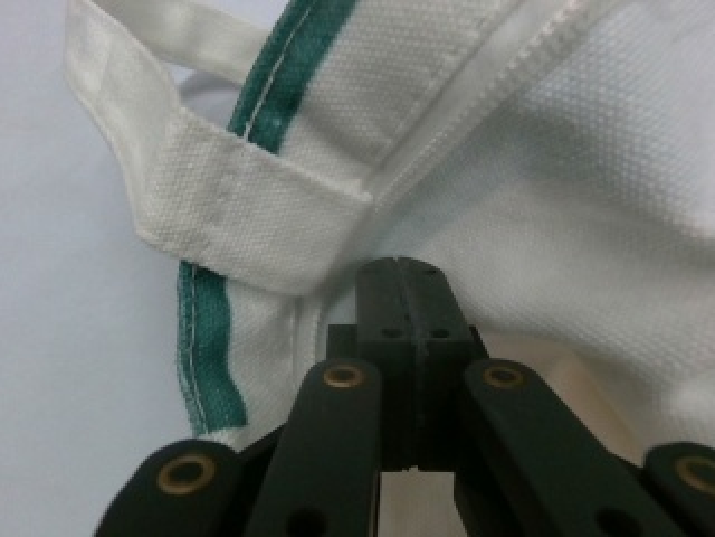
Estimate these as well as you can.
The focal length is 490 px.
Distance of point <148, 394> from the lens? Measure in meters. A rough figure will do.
About 0.16 m.
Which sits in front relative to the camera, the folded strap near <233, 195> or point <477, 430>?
Point <477, 430>.
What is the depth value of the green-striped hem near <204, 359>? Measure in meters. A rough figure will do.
About 0.10 m.
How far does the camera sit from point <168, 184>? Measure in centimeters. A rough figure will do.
About 9 cm.
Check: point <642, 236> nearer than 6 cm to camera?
No.
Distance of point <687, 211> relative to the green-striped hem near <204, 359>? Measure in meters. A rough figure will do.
About 0.09 m.
